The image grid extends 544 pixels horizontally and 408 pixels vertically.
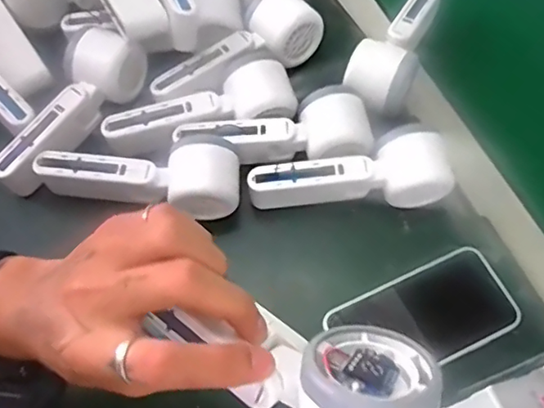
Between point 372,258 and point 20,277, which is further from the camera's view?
point 372,258

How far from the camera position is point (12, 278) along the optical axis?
0.314 m

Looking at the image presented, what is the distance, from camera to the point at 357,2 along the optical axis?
23.51 inches

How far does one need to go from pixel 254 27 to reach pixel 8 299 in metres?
0.332

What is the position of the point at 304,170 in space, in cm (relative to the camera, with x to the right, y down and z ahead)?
(2.7, -2.7, 45.6)

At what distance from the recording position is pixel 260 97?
0.471m

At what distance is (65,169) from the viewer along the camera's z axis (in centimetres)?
45.1

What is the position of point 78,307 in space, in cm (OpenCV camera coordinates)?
(-8.7, 4.7, 24.5)

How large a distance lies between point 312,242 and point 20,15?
35.4 cm

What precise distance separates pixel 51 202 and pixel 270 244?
7.84 inches

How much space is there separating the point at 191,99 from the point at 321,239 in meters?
0.167

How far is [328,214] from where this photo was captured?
1.628 ft

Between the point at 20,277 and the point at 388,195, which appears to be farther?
the point at 388,195

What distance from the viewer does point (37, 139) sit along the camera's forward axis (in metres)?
0.456

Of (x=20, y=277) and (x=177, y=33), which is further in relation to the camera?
(x=177, y=33)

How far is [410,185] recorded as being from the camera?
17.69 inches

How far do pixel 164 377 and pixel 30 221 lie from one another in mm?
321

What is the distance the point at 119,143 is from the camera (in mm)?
475

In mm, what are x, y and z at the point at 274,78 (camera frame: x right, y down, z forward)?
(2, -106, 473)

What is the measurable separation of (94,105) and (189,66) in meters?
0.091

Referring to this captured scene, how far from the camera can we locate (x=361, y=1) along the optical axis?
60.0cm
